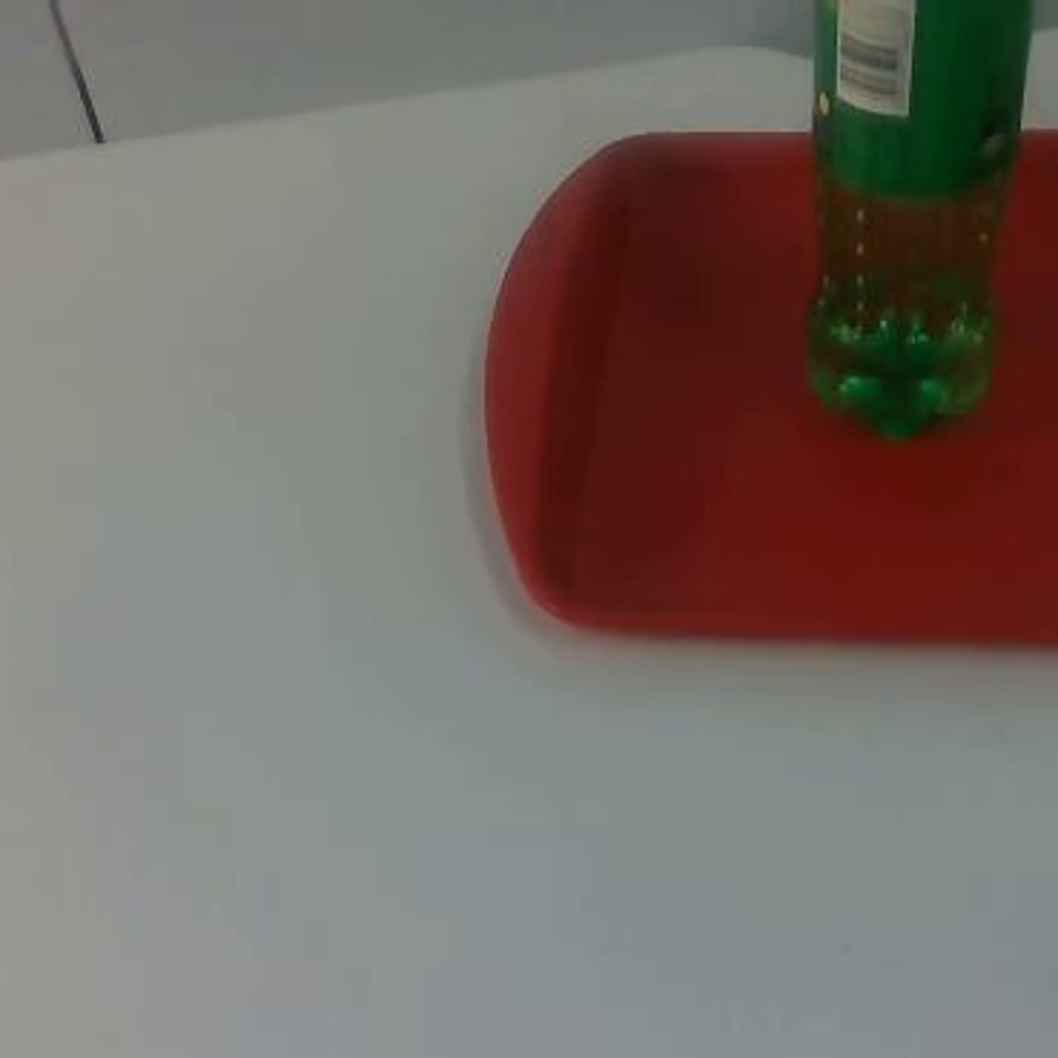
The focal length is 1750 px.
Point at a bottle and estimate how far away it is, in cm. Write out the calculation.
Pixel: (918, 78)
Opposite edges: (819, 218), (1002, 219)
Size in pixels = sqrt((1002 - 819)^2 + (219 - 218)^2) = 183 px
True size ≈ 5.4 cm
Distance from the camera = focal length * true size / size in pixels = 1750 * 5.4 / 183 = 51.6 cm
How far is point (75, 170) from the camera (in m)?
0.705
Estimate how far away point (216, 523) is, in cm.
56.9
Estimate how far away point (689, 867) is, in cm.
47.6
